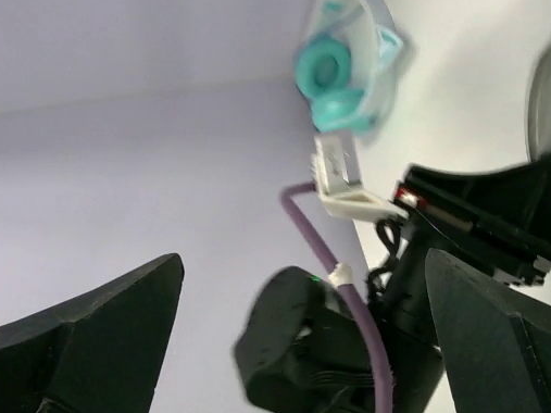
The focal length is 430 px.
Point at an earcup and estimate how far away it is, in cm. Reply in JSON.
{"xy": [322, 66], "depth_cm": 60.4}
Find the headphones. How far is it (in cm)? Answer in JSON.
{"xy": [343, 64], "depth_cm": 60.8}
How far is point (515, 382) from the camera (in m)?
0.08
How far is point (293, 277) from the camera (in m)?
0.23
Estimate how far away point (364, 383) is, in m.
0.22
